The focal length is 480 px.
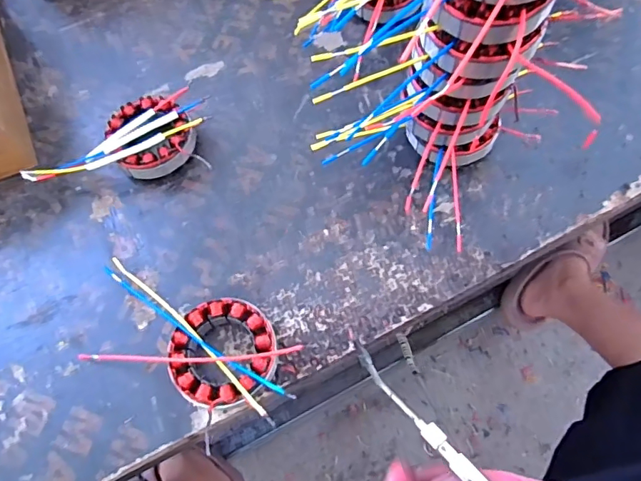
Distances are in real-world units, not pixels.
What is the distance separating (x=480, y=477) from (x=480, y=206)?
0.795 ft

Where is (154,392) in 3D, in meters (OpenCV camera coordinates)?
(-0.141, 0.129, 0.403)

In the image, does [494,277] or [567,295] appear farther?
[567,295]

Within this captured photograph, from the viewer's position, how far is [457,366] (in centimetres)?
92.5

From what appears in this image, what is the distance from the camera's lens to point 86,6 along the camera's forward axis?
60.2 cm

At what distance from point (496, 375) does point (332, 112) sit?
0.653m

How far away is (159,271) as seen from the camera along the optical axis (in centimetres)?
44.7

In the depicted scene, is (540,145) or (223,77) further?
(223,77)

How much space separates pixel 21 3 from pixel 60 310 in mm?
440

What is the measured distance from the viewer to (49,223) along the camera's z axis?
0.474m

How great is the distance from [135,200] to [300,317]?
209 millimetres

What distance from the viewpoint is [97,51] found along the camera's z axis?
571 mm

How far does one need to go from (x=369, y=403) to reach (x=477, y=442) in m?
0.205

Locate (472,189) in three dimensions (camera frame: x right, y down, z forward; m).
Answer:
(0.148, -0.050, 0.463)

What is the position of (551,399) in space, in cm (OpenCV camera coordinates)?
(43.1, 29.7, 88.9)

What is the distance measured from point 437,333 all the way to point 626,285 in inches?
17.67

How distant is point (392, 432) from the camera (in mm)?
894

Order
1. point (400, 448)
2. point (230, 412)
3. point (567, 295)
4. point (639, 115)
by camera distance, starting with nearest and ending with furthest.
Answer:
point (230, 412)
point (639, 115)
point (567, 295)
point (400, 448)

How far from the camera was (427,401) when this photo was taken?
0.895 m

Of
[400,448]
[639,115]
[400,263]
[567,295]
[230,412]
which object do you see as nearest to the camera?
[230,412]

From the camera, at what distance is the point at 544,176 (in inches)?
18.25

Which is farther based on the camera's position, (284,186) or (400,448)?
(400,448)

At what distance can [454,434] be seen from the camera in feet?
2.878
